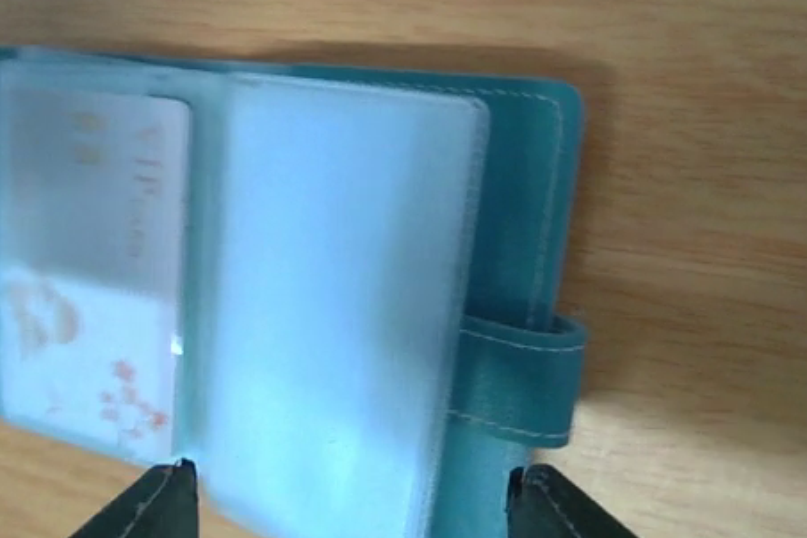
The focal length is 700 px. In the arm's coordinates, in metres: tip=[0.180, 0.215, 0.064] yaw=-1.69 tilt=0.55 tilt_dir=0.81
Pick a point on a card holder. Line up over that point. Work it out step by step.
Card holder: at (378, 360)
Spot straight below the gripper: (431, 425)
Offset right in the image ~ -0.010 m
Offset up in the image ~ 0.011 m
Image right, in the arm's axes = (cos(yaw), sin(yaw)) = (cos(-1.69), sin(-1.69)) = (-0.119, -0.993)
Image up, in the arm's axes = (-sin(yaw), cos(yaw)) = (0.993, -0.119)
Move = offset right * image right + offset up * image up = -0.010 * (-0.119, -0.993) + 0.011 * (0.993, -0.119) = (0.012, 0.009) m
Target = tip + move = (0.180, 0.215) + (0.012, 0.009) = (0.192, 0.224) m
Length of the move = sqrt(0.012**2 + 0.009**2) = 0.015 m
Lined up to begin with (within 0.02 m)? 0.015 < 0.02, so yes
